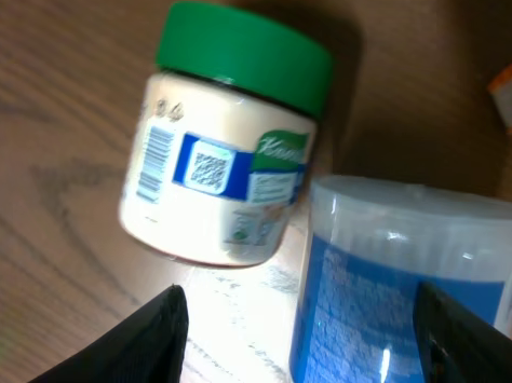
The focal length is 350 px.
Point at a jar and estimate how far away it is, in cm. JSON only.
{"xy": [237, 90], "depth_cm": 11.2}
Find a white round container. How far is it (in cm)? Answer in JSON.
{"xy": [400, 235], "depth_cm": 9.8}
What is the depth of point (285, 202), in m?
0.13
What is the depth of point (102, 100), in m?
0.18
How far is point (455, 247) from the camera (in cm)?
9.6
